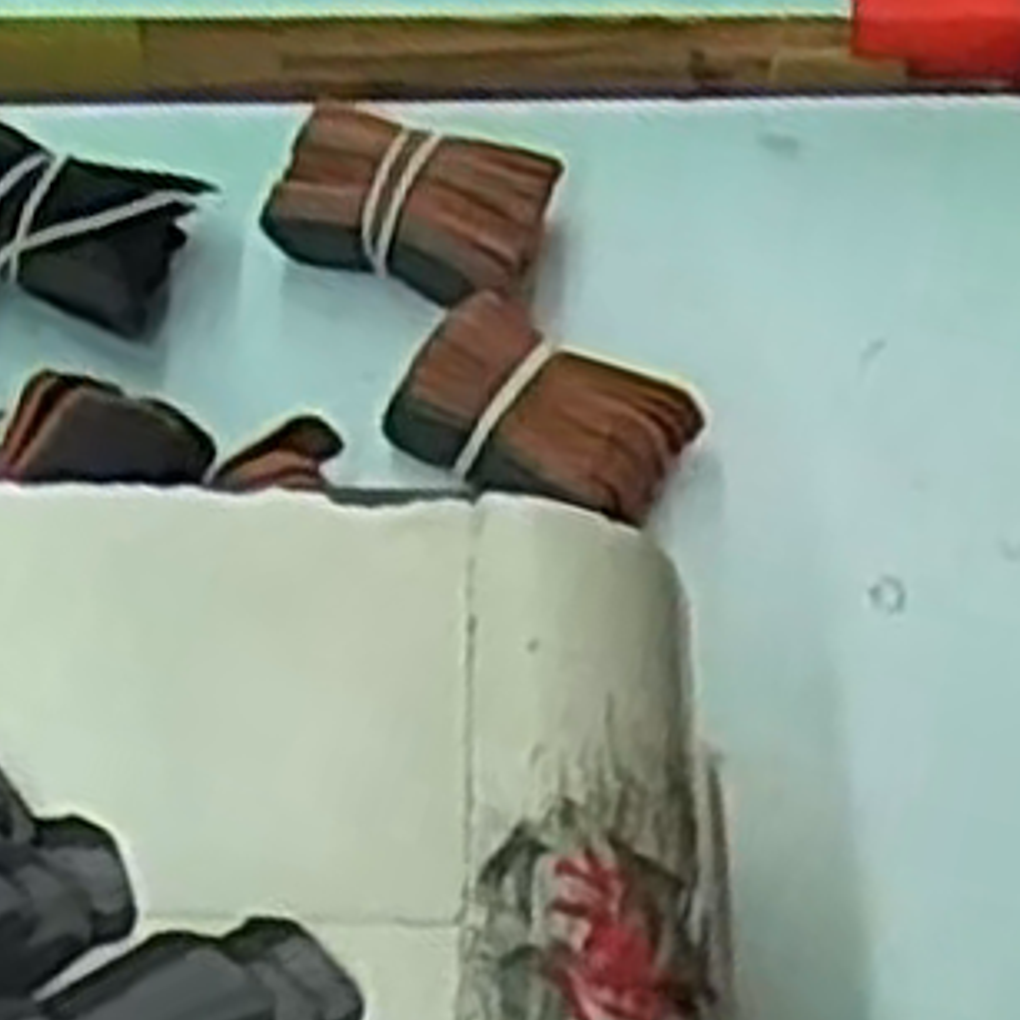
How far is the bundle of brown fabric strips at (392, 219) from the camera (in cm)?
64.5
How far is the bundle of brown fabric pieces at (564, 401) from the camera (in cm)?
61.0
